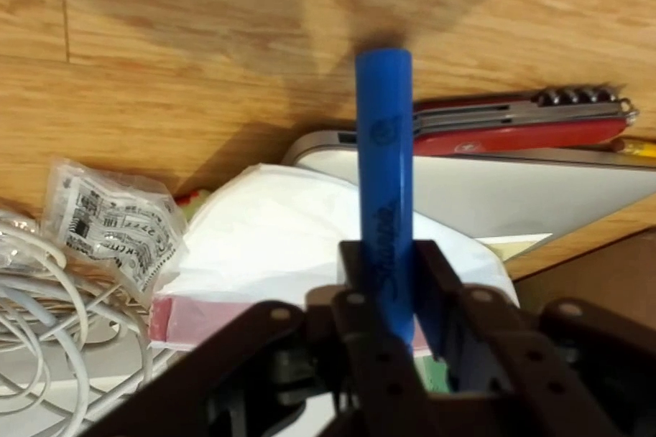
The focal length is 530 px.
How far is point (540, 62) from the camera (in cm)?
18.3
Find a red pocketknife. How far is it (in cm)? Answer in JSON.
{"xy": [523, 138], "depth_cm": 20.1}
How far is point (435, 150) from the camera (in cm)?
20.2
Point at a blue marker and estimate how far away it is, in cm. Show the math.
Location: (384, 160)
Endpoints: (359, 200), (412, 199)
Size in pixels = √((412 - 359)² + (200 - 199)²) = 53 px
Physical size ≈ 1.6 cm
Distance from the camera = focal length · physical size / size in pixels = 530 · 1.6 / 53 = 16.0 cm
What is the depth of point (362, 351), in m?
0.098
